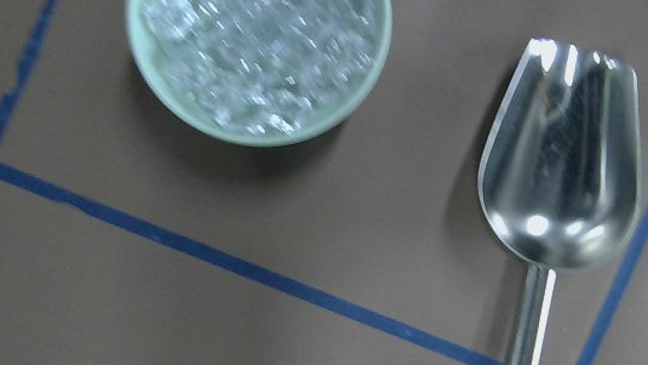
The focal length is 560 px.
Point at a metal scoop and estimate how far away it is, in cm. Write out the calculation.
Position in the image: (558, 180)
Edges: (497, 235), (626, 235)
Size in the image = 626 − 497 = 129 px
Real size ≈ 7.8 cm
Distance from the camera = focal length × real size ÷ size in the image = 560 × 7.8 ÷ 129 = 33.9 cm
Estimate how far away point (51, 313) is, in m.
0.343
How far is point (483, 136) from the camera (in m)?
0.363
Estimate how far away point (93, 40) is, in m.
0.339
